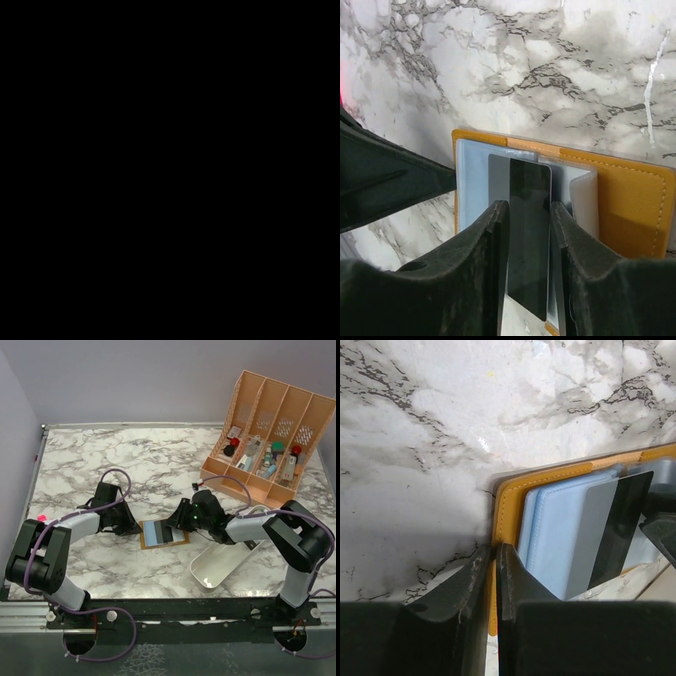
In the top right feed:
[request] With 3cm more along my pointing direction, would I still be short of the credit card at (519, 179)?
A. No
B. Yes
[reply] A.
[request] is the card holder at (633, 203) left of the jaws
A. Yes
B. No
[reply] B.
